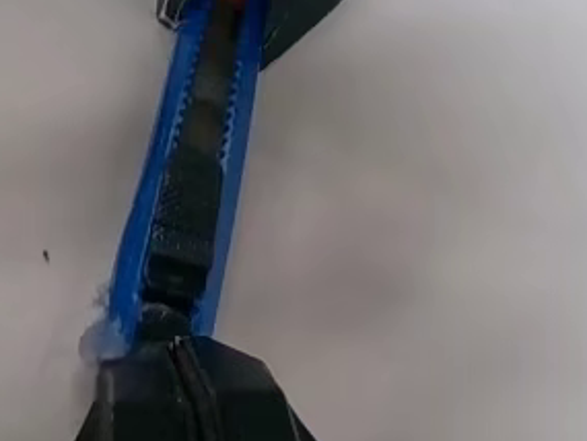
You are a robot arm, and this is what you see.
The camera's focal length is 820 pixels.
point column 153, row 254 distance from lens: 12cm
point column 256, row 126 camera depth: 15cm
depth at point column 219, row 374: 8cm
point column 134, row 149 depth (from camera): 13cm
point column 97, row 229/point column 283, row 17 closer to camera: Point column 97, row 229
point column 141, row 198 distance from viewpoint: 13cm
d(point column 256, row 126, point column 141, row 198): 3cm
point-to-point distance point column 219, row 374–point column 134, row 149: 7cm
